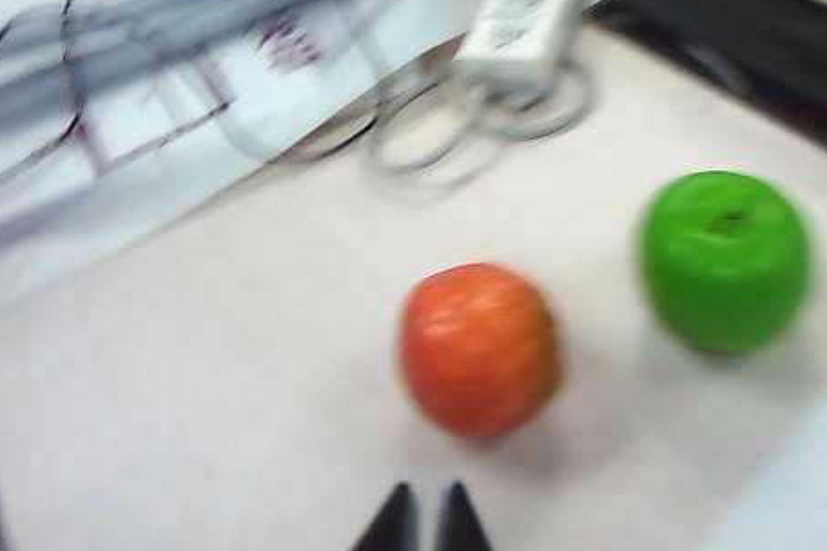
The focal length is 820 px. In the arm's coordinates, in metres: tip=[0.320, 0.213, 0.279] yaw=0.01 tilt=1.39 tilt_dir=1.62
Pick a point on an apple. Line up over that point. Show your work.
Apple: at (722, 258)
Spot straight below the gripper: below the picture
Gap right in the picture ≈ 0.067 m
Gap up in the picture ≈ 0.185 m
Picture right, in the arm's axes = (cos(yaw), sin(yaw)) = (cos(0.01), sin(0.01)) = (1.000, 0.010)
Picture up, in the arm's axes = (-sin(yaw), cos(yaw)) = (-0.010, 1.000)
Move = gap right × picture right + gap up × picture up = 0.067 × (1.000, 0.010) + 0.185 × (-0.010, 1.000) = (0.065, 0.186) m
New position = tip + move = (0.320, 0.213) + (0.065, 0.186) = (0.385, 0.399) m
Distance to move = √(0.065² + 0.186²) = 0.197 m
Lined up to begin with (within 0.02 m)? 0.197 ≥ 0.02, so no
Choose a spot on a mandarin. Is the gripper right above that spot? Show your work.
Mandarin: at (477, 348)
Spot straight below the gripper: below the picture
Gap right in the picture ≈ -0.034 m
Gap up in the picture ≈ 0.151 m
Picture right, in the arm's axes = (cos(yaw), sin(yaw)) = (cos(0.01), sin(0.01)) = (1.000, 0.010)
Picture up, in the arm's axes = (-sin(yaw), cos(yaw)) = (-0.010, 1.000)
Move = gap right × picture right + gap up × picture up = -0.034 × (1.000, 0.010) + 0.151 × (-0.010, 1.000) = (-0.036, 0.151) m
New position = tip + move = (0.320, 0.213) + (-0.036, 0.151) = (0.284, 0.364) m
Distance to move = √((-0.036)² + 0.151²) = 0.155 m
Lined up (within 0.02 m)? 0.155 ≥ 0.02, so no
